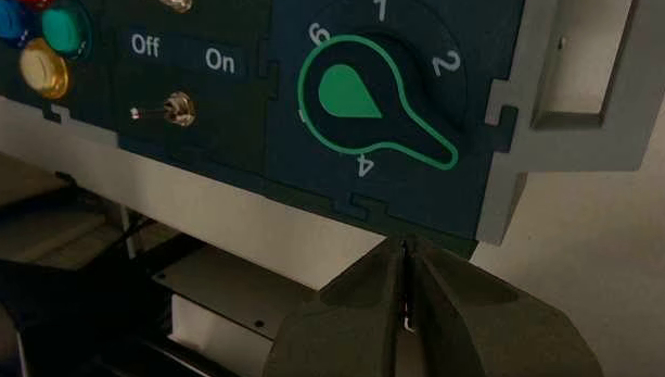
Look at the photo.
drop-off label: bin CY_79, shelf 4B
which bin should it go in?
bin CY_79
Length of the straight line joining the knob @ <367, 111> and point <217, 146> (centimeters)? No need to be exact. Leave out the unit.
10
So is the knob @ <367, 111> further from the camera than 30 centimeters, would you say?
nope
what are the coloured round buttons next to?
they're next to the section with the toggle switches, on its left.
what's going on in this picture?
a dark gripper is close to a control panel that has a rotary dial, toggle switches and coloured buttons.
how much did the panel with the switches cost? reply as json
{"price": null, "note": "can't tell from the photo"}
